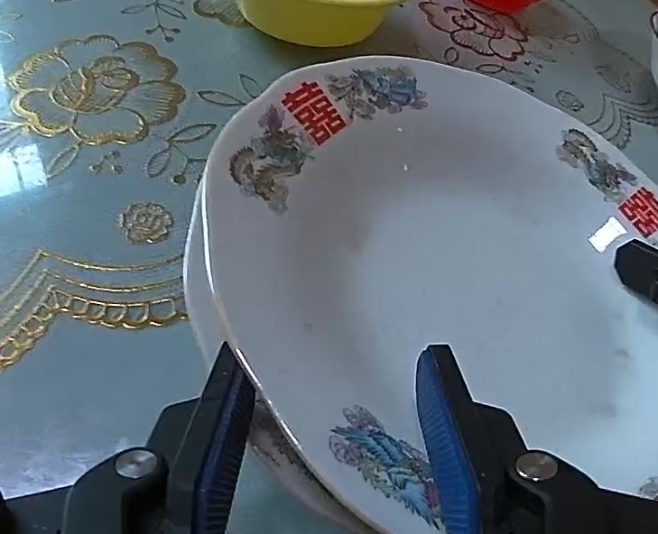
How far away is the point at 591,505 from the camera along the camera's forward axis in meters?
0.070

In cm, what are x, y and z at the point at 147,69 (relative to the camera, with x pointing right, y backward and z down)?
(-9.5, -26.4, -10.1)

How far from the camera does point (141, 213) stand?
0.700ft

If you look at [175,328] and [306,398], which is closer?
[306,398]

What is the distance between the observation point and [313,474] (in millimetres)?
115

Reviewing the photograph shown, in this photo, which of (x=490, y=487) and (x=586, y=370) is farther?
(x=586, y=370)

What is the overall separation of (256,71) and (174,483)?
24.4cm

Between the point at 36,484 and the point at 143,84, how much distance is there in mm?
195

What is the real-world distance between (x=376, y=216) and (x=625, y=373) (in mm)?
109

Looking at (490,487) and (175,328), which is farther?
(175,328)

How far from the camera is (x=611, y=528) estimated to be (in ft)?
0.232

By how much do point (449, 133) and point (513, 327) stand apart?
0.084m

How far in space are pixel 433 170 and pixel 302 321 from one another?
98mm

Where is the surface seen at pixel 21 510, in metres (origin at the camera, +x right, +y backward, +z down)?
(-0.049, -0.074, 0.041)

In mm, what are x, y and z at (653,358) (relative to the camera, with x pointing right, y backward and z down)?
(119, -178, 36)

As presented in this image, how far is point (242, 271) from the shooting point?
0.144 metres

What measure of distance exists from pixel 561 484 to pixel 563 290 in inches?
5.54

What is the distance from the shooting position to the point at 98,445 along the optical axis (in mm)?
160

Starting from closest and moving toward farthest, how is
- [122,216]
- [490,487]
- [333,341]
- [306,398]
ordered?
[490,487]
[306,398]
[333,341]
[122,216]

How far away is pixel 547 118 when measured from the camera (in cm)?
22.6

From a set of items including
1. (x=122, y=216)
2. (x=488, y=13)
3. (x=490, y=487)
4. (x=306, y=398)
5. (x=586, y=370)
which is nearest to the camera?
(x=490, y=487)

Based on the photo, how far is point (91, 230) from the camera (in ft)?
0.668

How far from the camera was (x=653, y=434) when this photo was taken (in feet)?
0.520
